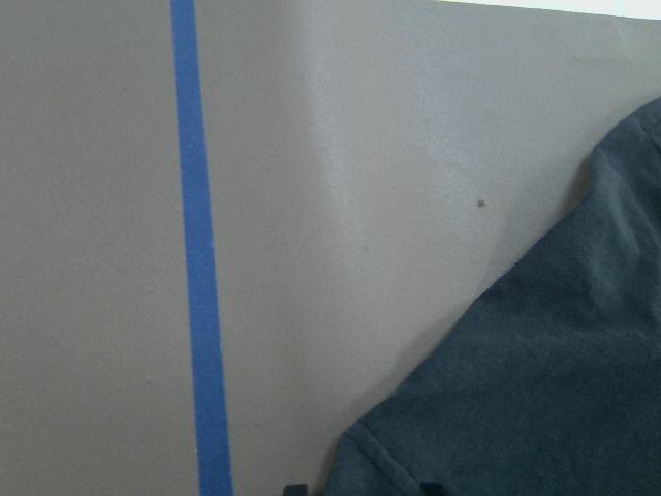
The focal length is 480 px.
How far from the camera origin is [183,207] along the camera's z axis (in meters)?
0.18

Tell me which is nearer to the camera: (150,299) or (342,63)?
(150,299)

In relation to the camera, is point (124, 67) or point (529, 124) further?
point (529, 124)

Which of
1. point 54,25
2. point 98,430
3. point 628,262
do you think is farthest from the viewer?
point 628,262

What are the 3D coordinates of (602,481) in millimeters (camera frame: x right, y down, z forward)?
(103, 87, 180)

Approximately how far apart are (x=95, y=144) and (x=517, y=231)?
17.8 cm

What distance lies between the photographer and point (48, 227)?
6.59 inches

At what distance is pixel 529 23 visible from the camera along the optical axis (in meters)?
0.26

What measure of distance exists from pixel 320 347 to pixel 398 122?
4.27 inches

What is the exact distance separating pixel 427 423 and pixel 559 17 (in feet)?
0.78

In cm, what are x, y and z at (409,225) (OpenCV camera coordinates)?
(3.3, -1.0, 20.1)

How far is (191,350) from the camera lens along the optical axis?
164 mm

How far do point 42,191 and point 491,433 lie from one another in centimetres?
18.5

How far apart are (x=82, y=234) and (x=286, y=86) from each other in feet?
0.34

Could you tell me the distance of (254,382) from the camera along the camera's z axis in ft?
0.54

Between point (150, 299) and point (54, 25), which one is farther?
point (54, 25)

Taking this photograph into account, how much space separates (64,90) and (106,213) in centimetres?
5.5

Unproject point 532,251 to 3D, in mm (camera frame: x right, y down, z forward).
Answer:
(87, 0, 207)

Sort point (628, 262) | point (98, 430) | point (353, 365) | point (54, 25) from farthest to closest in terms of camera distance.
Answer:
point (628, 262) → point (54, 25) → point (353, 365) → point (98, 430)

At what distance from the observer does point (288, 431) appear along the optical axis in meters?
0.16

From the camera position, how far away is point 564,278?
0.21 metres

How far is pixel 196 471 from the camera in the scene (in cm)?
15.2

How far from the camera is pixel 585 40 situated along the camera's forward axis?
26.8cm
